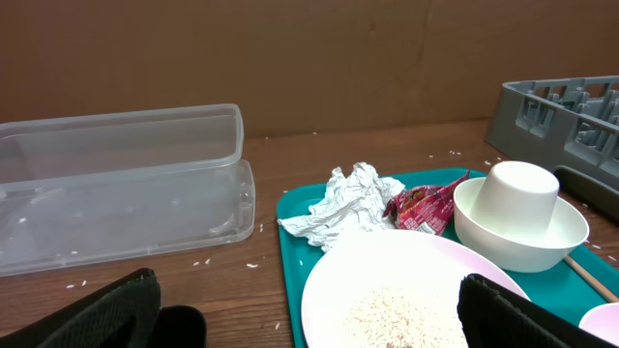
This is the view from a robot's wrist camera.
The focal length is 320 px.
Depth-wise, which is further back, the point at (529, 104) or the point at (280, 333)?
The point at (529, 104).
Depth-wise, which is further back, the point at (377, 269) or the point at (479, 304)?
The point at (377, 269).
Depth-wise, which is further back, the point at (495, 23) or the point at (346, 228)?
The point at (495, 23).
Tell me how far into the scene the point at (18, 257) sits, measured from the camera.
33.7cm.
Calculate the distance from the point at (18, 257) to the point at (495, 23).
79.5cm.
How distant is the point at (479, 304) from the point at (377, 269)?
23.3cm.
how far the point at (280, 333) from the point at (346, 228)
12.6cm.
